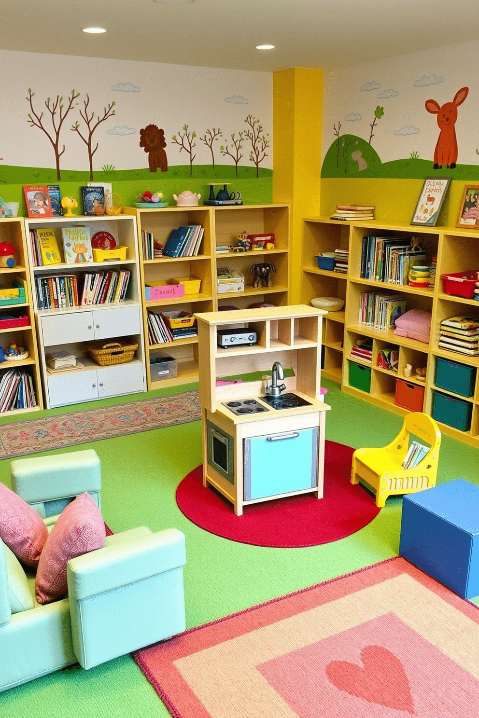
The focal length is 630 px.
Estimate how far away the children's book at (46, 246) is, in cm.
502.7
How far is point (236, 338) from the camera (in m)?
3.607
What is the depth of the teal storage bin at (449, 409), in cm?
457.0
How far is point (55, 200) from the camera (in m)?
5.066
